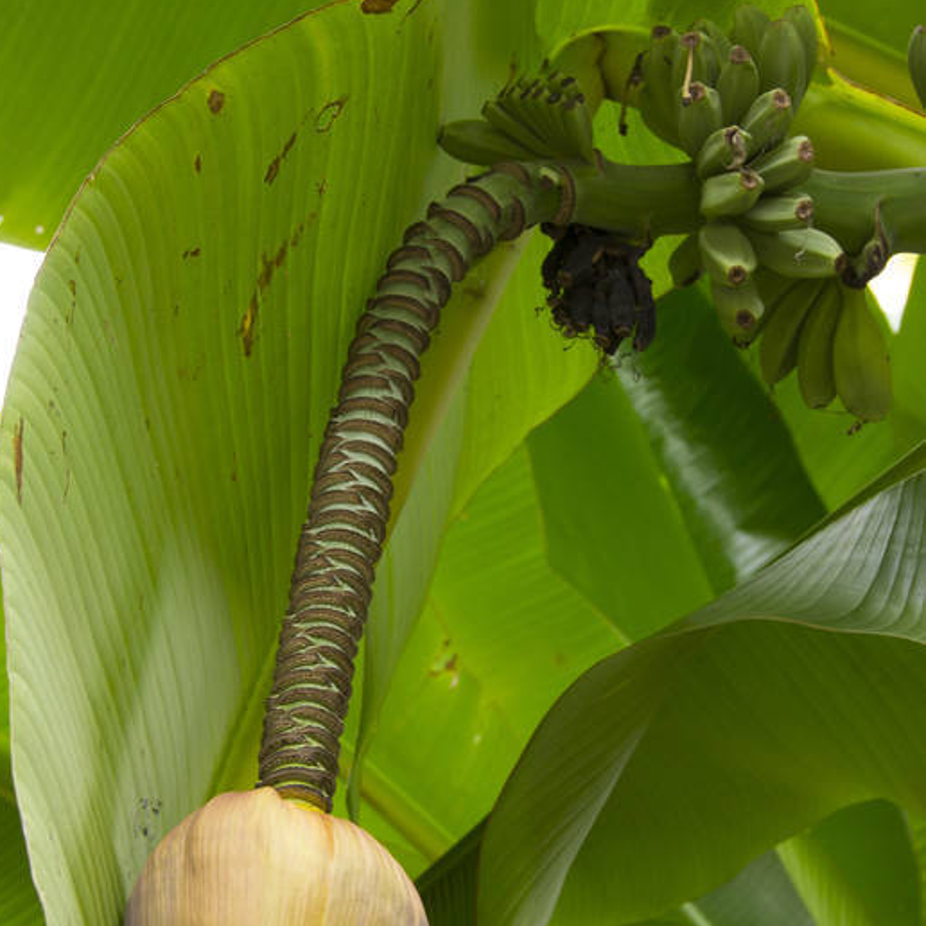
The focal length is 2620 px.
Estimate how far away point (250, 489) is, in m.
1.28
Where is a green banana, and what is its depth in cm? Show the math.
Position in the image: (860, 358)
Endpoints: (853, 291), (867, 419)
Apparent span = √((867 - 853)² + (419 - 291)²) = 129 px
Real span ≈ 7.5 cm
Distance = focal length × real span / apparent span = 2620 × 7.5 / 129 = 152.3 cm
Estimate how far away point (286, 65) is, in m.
1.24
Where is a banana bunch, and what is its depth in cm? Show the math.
Position in the image: (767, 207)
Endpoints: (704, 24), (855, 417)
Apparent span = √((855 - 704)² + (417 - 24)²) = 421 px
Real span ≈ 23.2 cm
Distance = focal length × real span / apparent span = 2620 × 23.2 / 421 = 144.4 cm
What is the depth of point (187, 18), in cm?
199.4
